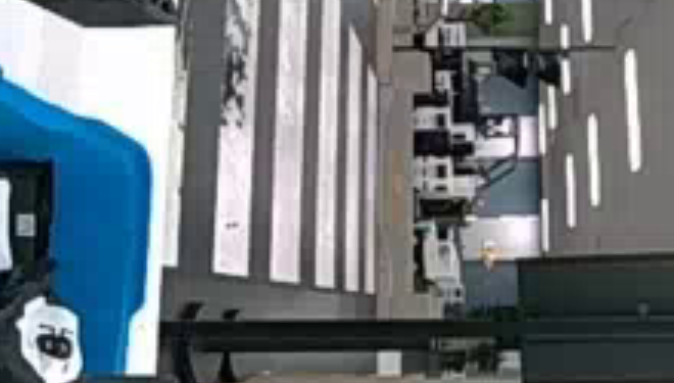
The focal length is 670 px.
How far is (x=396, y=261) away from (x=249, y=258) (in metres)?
4.227

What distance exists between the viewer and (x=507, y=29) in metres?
7.383

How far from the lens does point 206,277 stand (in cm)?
268.7

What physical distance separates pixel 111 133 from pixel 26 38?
103 millimetres

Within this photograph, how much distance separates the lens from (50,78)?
1.740ft

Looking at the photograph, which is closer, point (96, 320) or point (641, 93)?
point (96, 320)

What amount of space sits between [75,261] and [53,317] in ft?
0.184

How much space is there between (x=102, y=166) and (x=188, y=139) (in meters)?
2.107

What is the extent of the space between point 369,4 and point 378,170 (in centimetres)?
167.7

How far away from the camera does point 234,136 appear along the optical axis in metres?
2.994

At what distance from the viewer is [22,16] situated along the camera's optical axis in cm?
50.4

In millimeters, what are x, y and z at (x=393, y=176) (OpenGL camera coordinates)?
(660, 171, -7494)

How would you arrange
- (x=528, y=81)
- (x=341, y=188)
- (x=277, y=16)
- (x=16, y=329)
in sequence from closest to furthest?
(x=16, y=329) → (x=277, y=16) → (x=341, y=188) → (x=528, y=81)

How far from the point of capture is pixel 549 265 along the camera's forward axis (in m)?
1.706

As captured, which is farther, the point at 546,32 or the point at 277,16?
the point at 546,32

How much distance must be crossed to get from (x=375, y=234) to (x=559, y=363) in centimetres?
521.1

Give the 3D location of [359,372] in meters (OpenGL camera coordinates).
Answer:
(0.211, -1.534, -5.641)

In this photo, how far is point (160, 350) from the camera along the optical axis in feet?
7.689

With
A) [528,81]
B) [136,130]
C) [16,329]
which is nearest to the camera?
[16,329]

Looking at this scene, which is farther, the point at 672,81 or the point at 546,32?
the point at 546,32

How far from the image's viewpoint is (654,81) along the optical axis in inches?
227.41

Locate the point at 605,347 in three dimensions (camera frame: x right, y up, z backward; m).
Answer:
(0.679, -0.396, -1.611)

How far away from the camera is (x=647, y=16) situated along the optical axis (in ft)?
19.608
